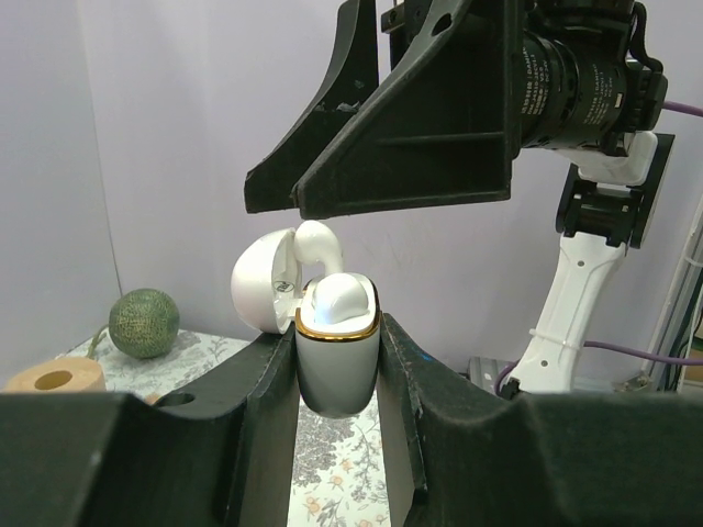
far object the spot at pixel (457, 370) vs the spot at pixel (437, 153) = the spot at pixel (457, 370)
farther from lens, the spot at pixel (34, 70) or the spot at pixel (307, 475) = the spot at pixel (34, 70)
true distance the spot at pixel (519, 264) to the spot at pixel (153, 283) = 72.3 centimeters
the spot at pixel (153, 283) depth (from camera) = 91.0 centimeters
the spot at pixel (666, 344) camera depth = 68.4 centimeters
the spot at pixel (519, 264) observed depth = 71.4 centimeters
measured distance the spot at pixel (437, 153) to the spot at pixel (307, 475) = 49.6 centimeters
